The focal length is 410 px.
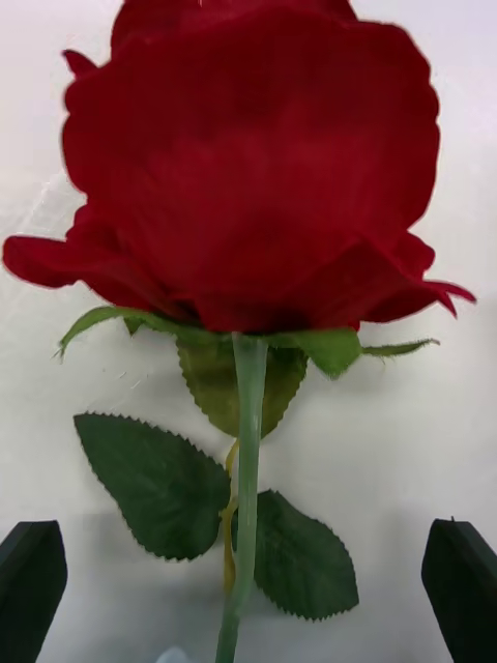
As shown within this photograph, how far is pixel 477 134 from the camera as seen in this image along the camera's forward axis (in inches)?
5.89

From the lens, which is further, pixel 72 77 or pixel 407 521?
pixel 407 521

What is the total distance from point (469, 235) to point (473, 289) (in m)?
0.020

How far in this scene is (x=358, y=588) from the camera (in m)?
0.146

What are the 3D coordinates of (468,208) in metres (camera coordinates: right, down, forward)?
(0.082, -0.046, 0.150)

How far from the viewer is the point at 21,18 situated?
123mm

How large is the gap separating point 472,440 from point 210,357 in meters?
0.104

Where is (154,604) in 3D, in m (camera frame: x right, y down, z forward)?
(-0.030, 0.091, 0.133)

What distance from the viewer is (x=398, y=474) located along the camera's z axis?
14.7cm

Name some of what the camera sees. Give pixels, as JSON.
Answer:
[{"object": "red flower", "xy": [255, 170]}]

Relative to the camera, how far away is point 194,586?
0.136 m

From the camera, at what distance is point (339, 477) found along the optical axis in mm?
143

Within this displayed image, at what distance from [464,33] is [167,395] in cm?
16.9

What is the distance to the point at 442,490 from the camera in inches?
5.92

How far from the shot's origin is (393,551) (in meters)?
0.148

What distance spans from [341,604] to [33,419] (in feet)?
0.401
